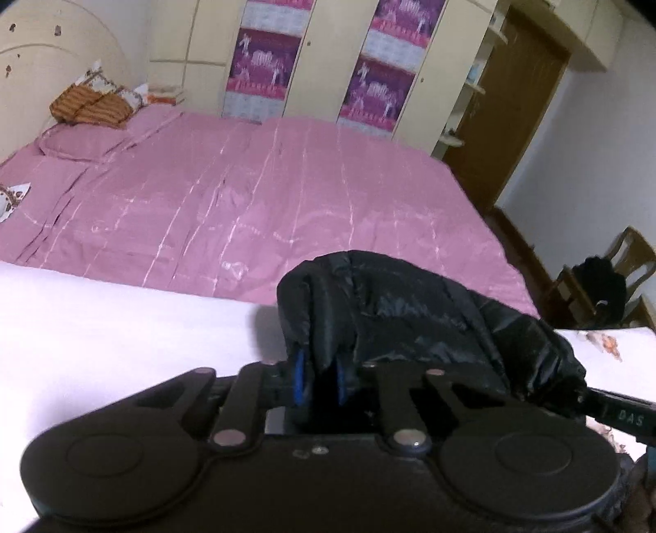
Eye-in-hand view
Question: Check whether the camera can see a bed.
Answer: yes

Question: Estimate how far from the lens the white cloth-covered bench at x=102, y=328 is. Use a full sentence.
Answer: Relative to the camera, the white cloth-covered bench at x=102, y=328 sits at a depth of 152 mm.

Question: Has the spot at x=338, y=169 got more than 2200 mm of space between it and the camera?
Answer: no

